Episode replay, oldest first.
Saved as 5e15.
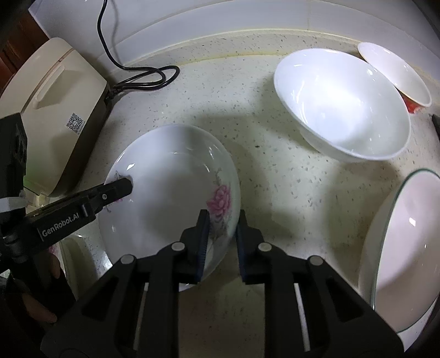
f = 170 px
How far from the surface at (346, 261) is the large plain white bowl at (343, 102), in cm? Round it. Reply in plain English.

The surface at (346, 261) lies at a distance from the large plain white bowl at (343, 102) of about 15 cm.

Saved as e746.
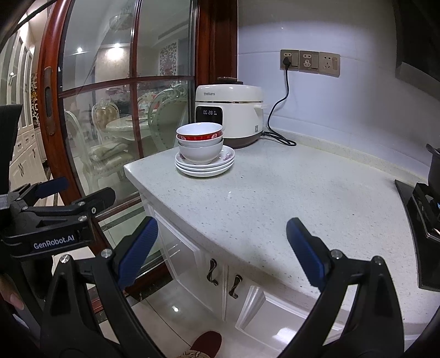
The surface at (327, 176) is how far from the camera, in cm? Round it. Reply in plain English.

The surface at (327, 176) lies at roughly 40 cm from the camera.

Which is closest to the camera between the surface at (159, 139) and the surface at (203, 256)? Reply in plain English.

When the surface at (159, 139) and the surface at (203, 256) are compared by distance to the camera, the closer is the surface at (203, 256).

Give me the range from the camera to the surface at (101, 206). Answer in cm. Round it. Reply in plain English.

The z-distance from the camera to the surface at (101, 206) is 11 cm.

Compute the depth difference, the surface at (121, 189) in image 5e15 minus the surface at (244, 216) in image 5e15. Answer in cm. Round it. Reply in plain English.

From the camera, the surface at (121, 189) in image 5e15 is more distant than the surface at (244, 216) in image 5e15 by 4 cm.

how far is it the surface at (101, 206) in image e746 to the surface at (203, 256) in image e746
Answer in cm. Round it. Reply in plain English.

The 3D distance between the surface at (101, 206) in image e746 and the surface at (203, 256) in image e746 comes to 27 cm.

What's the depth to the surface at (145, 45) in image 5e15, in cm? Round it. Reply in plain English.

The surface at (145, 45) in image 5e15 is at a depth of 22 cm.

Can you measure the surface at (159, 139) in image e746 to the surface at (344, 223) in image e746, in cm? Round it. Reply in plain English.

Between the surface at (159, 139) in image e746 and the surface at (344, 223) in image e746, the distance is 70 cm.

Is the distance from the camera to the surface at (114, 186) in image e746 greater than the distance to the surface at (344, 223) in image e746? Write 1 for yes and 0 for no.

1

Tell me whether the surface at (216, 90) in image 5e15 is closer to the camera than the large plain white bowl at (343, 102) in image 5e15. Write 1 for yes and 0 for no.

0

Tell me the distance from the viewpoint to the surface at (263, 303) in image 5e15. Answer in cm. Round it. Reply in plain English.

In camera coordinates, the surface at (263, 303) in image 5e15 has a depth of 10 cm.

